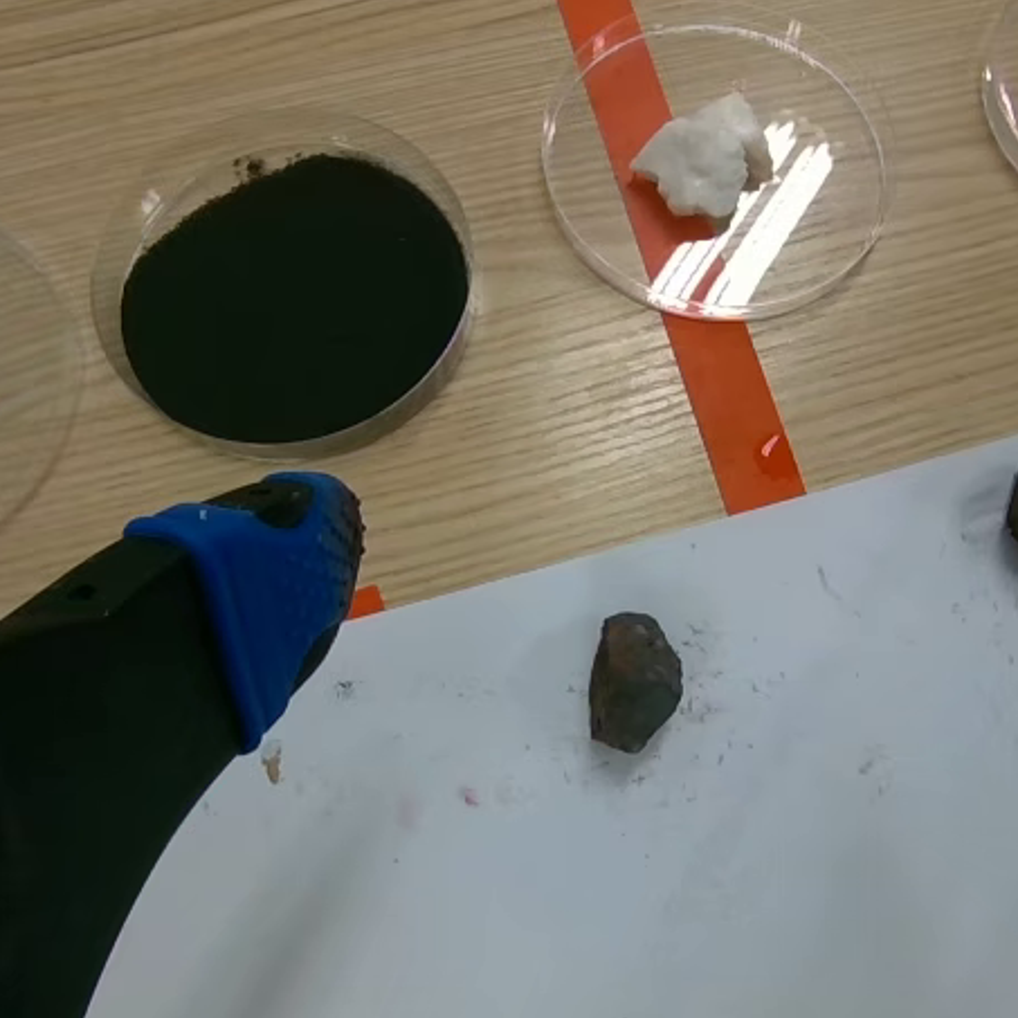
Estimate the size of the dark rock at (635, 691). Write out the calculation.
Physical size ≈ 2.9 cm
Edges: (635, 614), (635, 751)
Apparent size = 751 − 614 = 137 px
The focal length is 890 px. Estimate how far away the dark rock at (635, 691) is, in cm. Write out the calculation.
Distance = focal length × physical size ÷ apparent size = 890 × 2.9 ÷ 137 = 18.8 cm
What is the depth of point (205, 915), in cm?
18.1
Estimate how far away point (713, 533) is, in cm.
20.8
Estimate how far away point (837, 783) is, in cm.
19.6
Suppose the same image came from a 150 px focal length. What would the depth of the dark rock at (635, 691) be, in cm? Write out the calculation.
Distance = focal length × physical size ÷ apparent size = 150 × 2.9 ÷ 137 = 3.2 cm
